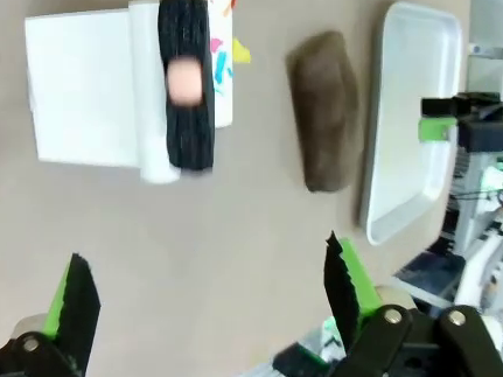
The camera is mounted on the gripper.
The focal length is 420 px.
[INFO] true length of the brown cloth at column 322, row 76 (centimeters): 18.1
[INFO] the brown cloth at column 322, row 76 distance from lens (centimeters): 43.8
